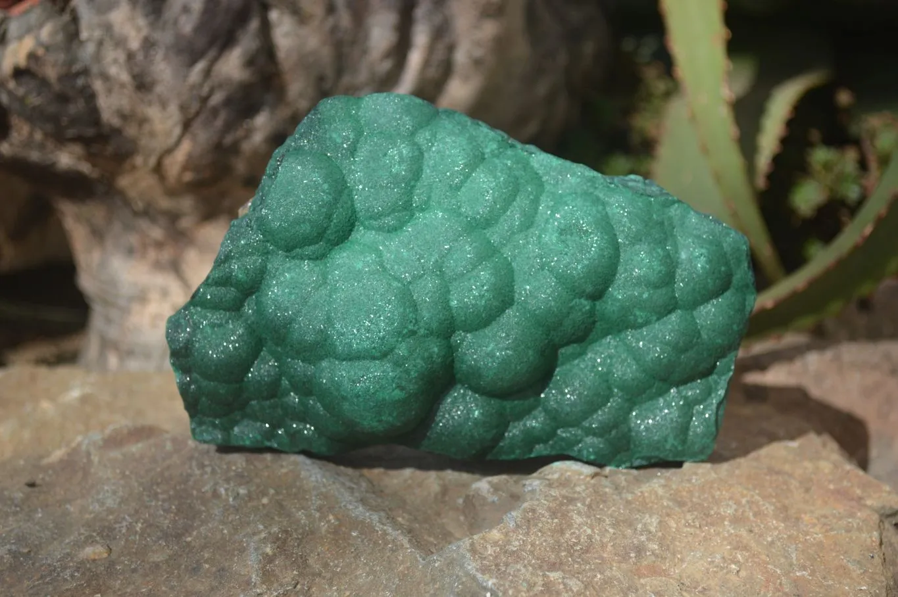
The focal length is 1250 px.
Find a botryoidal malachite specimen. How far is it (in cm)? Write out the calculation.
Pixel: (459, 300)
Endpoints: (203, 282), (746, 318)
Size in the image = √((746 − 203)² + (318 − 282)²) = 544 px
True size ≈ 13.0 cm
Distance = focal length × true size / size in the image = 1250 × 13.0 / 544 = 29.9 cm
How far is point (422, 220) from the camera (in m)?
0.295
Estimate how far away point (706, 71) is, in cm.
37.9
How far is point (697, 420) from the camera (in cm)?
30.6
